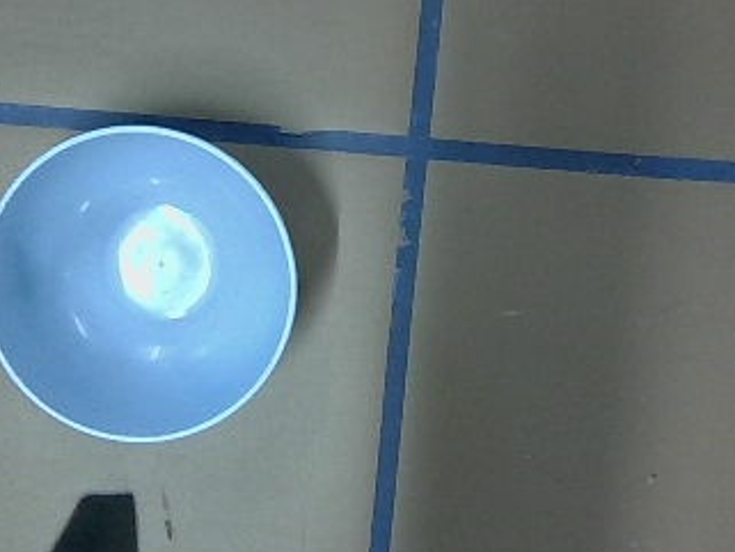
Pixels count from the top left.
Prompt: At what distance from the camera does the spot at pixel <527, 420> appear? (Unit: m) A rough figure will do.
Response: 0.52

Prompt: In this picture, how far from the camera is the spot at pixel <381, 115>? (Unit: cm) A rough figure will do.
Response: 49

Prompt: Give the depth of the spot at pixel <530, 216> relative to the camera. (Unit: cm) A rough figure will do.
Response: 50

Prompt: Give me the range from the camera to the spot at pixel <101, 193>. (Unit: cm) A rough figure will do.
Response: 48

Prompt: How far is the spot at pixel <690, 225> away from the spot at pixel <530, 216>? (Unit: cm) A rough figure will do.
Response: 7

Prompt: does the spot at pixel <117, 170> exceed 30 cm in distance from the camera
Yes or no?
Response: yes

